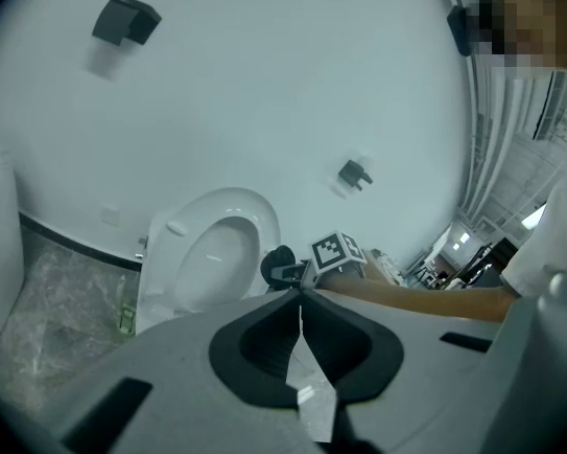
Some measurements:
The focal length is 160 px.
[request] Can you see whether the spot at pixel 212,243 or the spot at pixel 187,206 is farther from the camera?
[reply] spot at pixel 212,243
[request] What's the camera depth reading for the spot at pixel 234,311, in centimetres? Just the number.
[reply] 8.2
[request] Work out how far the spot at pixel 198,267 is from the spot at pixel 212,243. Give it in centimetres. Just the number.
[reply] 8.6
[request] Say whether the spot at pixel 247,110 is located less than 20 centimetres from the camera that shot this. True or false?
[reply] false
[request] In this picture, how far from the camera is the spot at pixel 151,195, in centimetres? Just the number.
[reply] 53.8
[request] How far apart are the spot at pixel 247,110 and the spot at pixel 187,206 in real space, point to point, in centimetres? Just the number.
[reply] 40.5
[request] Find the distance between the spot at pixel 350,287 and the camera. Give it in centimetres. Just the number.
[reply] 24.9
